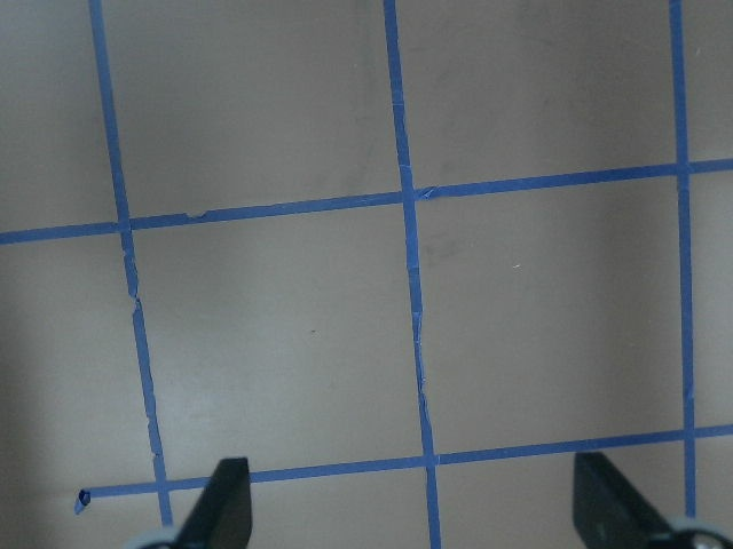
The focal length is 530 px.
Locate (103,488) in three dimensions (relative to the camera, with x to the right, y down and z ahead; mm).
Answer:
(-244, 197, 489)

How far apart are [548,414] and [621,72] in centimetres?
30.2

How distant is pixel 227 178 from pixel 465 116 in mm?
207

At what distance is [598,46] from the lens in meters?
0.437

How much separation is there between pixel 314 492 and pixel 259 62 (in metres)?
0.382

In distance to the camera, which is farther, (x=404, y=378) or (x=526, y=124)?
(x=404, y=378)

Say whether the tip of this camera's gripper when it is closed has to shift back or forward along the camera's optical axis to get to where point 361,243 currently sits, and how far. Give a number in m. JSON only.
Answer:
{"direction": "forward", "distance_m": 0.298}

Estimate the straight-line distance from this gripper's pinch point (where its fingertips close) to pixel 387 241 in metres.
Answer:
0.311

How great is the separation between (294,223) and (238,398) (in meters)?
0.165

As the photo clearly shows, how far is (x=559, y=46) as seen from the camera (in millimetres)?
437

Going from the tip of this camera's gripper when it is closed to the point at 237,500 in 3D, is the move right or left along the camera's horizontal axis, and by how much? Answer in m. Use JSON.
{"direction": "left", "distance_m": 0.044}

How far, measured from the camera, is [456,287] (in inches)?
18.29

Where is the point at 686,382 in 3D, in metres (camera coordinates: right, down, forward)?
(0.288, 0.097, 0.480)

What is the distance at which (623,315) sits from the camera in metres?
0.470

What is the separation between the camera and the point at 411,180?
1.482 feet

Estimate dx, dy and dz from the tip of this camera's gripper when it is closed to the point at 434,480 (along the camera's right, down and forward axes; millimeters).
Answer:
(49, 132, 331)

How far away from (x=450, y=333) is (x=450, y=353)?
0.062 feet

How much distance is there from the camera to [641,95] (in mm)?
444

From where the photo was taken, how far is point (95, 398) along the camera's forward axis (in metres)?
0.475

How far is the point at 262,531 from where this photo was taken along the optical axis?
497mm

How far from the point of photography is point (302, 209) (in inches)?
17.90

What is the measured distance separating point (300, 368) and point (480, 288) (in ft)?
0.570

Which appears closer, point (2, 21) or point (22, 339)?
point (2, 21)

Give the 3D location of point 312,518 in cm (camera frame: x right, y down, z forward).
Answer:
(-5.2, 22.7, 49.6)
